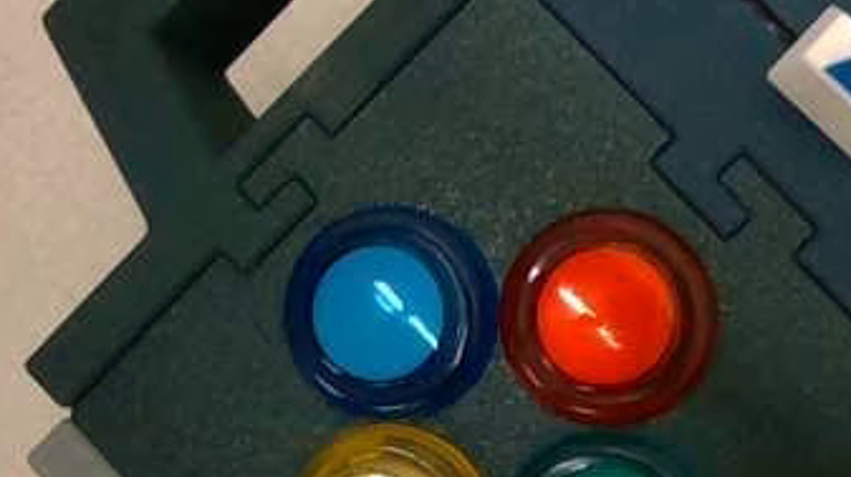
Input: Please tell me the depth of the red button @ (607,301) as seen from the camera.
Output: Looks like 156 mm.
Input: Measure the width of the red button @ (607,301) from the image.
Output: 21 mm or so.
